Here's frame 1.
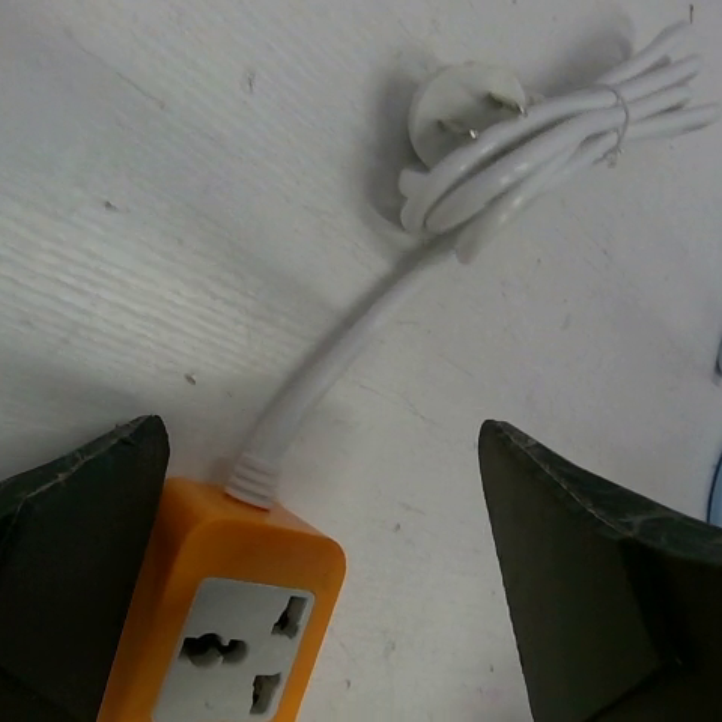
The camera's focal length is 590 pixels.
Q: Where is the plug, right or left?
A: left
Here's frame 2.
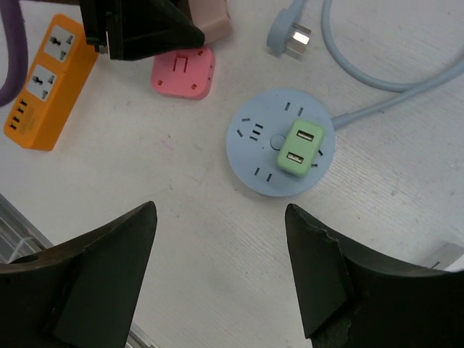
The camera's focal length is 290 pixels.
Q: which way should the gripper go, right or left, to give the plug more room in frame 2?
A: left
